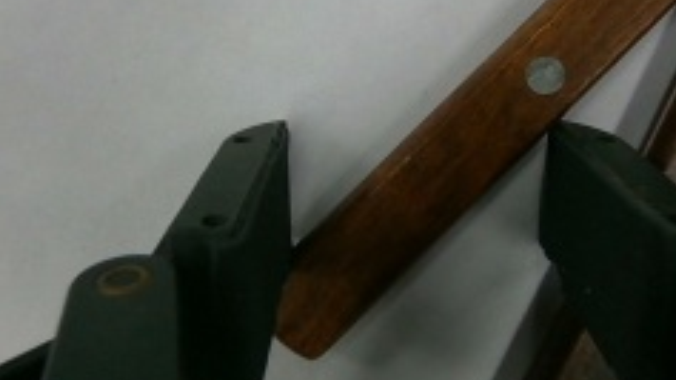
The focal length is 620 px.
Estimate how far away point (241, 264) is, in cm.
6.8
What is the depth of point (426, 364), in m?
0.11
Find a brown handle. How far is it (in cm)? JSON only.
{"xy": [483, 130], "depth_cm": 10.0}
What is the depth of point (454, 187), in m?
0.10
